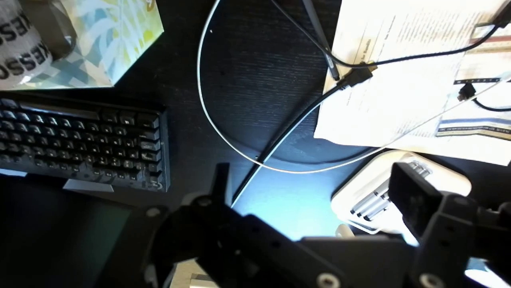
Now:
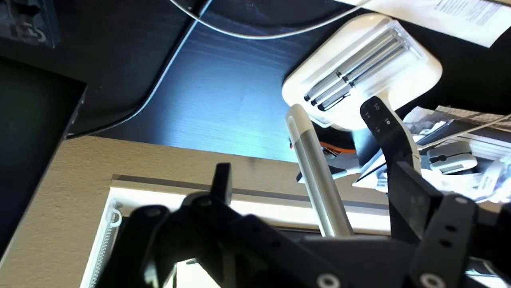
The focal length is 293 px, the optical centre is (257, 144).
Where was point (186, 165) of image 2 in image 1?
hidden
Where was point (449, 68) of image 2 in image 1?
[476, 181]
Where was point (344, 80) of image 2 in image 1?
[381, 197]
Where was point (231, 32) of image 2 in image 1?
[286, 170]
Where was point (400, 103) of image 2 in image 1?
hidden
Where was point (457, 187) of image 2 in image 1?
out of view
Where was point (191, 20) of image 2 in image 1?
[257, 165]
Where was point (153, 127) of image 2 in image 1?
hidden
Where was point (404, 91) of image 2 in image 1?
hidden
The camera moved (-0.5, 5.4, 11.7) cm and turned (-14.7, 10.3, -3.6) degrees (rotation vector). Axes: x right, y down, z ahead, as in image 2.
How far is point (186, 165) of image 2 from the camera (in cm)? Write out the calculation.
Match in image 1: hidden, so can't triangulate
Depth by eye ≈ 68.3 cm
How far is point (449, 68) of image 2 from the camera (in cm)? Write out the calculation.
Match in image 1: (476, 181)
Lens distortion: small
Corrected for the turn = (476, 181) rotated by (14.7, -10.3, 3.6) degrees = (402, 116)
Shift in y = 116 − 68 = 48 px
Pixels from centre = 116 − 144 = -28 px
Depth = (focal length × move down − pixels from centre × move ahead) ÷ shift = (293 × 5.4 − (-28) × 11.7) ÷ 48 = (1582.2 − (-327.6)) ÷ 48 = 1909.8 ÷ 48 = 39.8 cm
